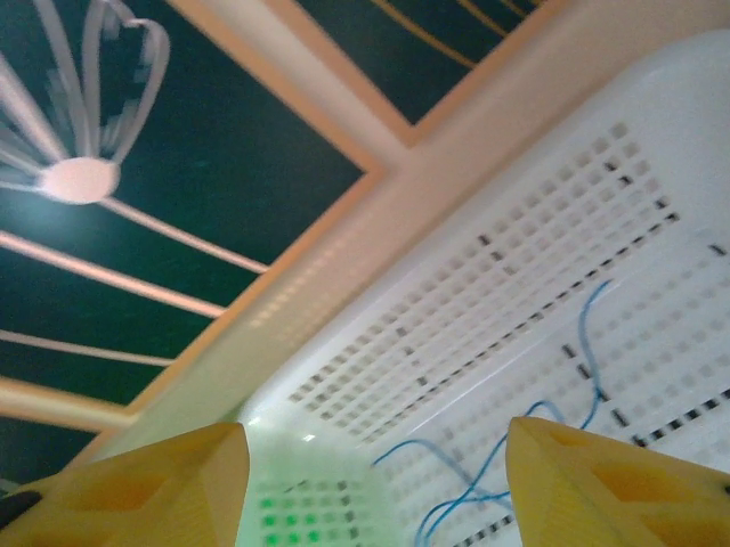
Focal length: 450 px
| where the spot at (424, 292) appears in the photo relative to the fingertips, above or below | above |
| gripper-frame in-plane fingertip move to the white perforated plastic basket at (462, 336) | right by 60 mm; down by 90 mm |
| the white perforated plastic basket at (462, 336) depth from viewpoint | 289 mm |
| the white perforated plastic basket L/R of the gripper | right |
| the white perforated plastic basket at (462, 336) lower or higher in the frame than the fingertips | higher |
